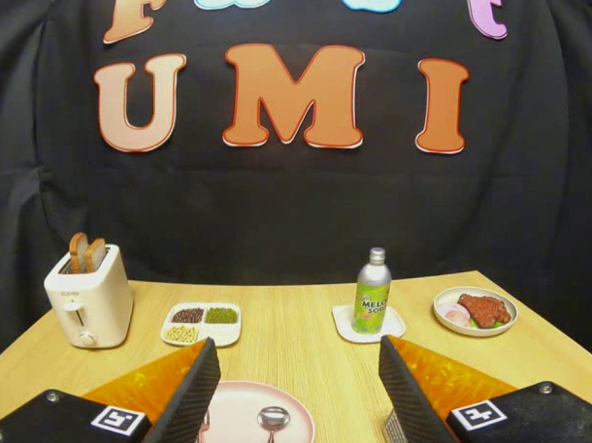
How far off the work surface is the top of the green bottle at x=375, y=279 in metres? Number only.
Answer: 0.180
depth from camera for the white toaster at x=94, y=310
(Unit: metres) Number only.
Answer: 0.436
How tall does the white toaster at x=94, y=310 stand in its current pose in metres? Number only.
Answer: 0.171
